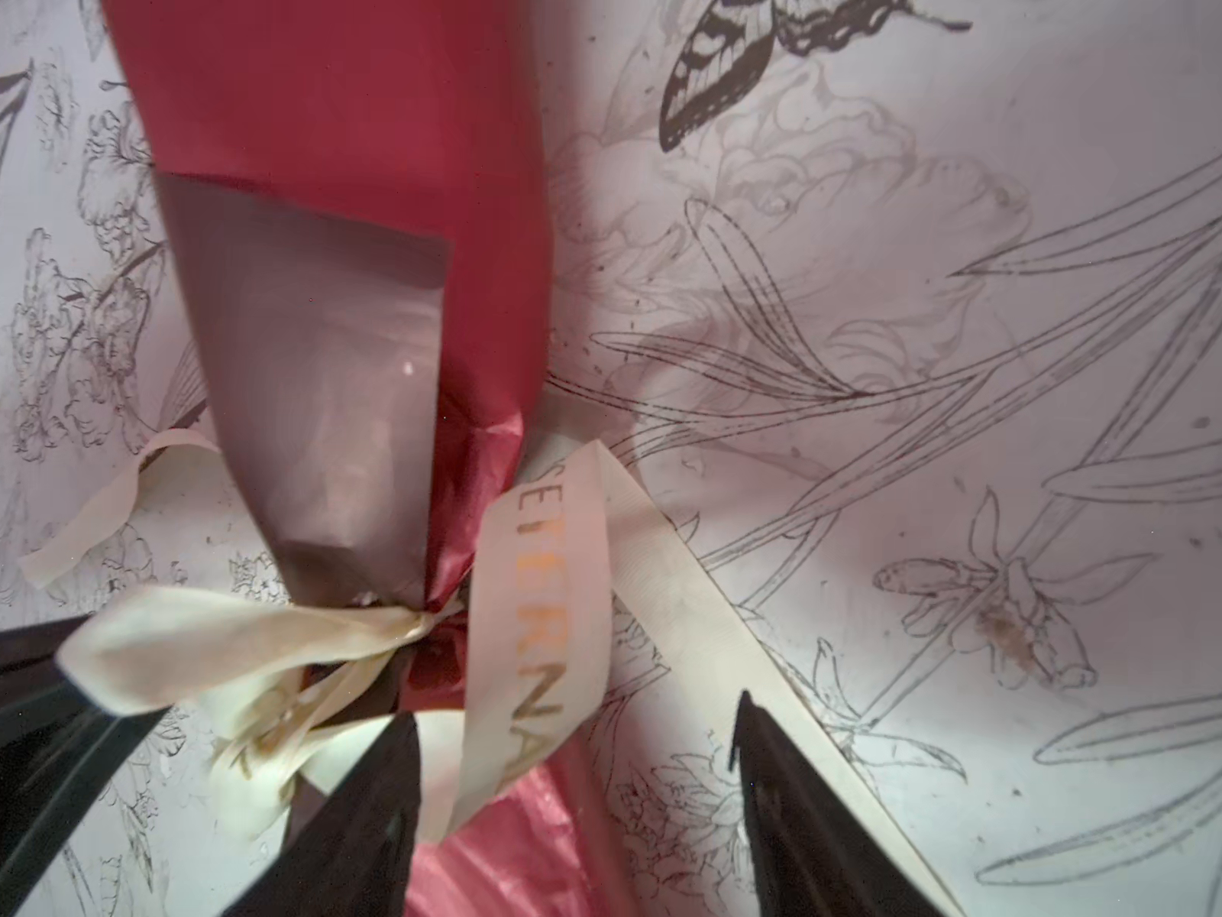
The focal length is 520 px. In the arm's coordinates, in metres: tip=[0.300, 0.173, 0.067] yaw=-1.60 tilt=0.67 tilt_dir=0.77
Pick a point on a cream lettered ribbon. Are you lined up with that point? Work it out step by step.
Cream lettered ribbon: pixel (539, 594)
Spot straight below the gripper: (570, 741)
Error right in the image ≈ -0.005 m
Error up in the image ≈ 0.026 m
Image right, in the arm's axes = (cos(yaw), sin(yaw)) = (cos(-1.60), sin(-1.60)) = (-0.029, -1.000)
Image up, in the arm's axes = (-sin(yaw), cos(yaw)) = (1.000, -0.029)
Move = error right × image right + error up × image up = -0.005 × (-0.029, -1.000) + 0.026 × (1.000, -0.029) = (0.026, 0.004) m
Goal = tip + move = (0.300, 0.173) + (0.026, 0.004) = (0.326, 0.177) m
Length of the move = √(0.026² + 0.004²) = 0.026 m
Lined up (within 0.02 m)? 0.026 ≥ 0.02, so no
